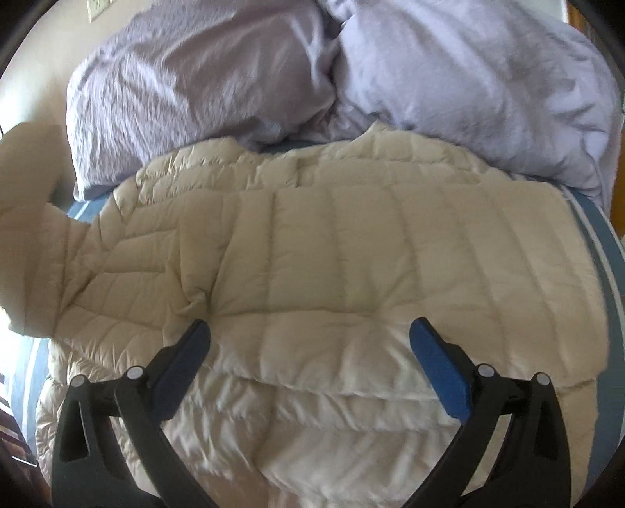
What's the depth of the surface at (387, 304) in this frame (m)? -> About 0.140 meters.
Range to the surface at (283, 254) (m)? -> About 0.171 meters.
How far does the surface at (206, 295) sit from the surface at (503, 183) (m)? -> About 0.306 meters.
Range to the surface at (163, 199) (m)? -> About 0.213 meters.
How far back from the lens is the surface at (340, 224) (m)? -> About 0.184 meters.
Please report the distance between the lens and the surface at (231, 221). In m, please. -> About 0.188 meters.
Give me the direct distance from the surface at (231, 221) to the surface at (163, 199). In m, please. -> About 0.099 meters.
